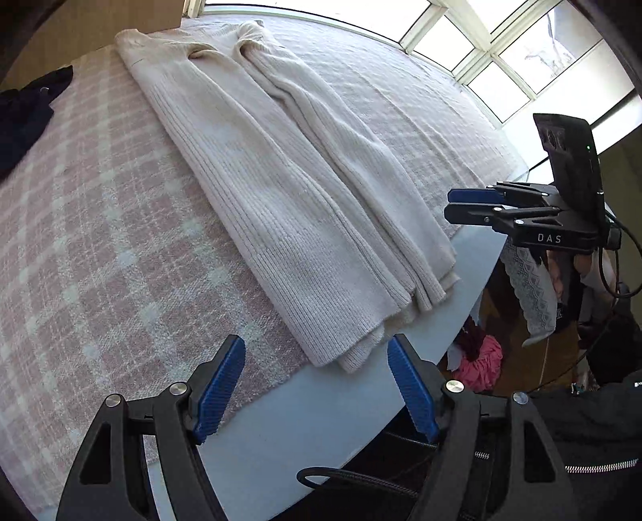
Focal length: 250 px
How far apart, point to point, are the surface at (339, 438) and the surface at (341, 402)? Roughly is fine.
0.03 meters
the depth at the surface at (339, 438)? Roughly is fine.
0.14 meters
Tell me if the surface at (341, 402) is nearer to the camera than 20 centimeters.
yes
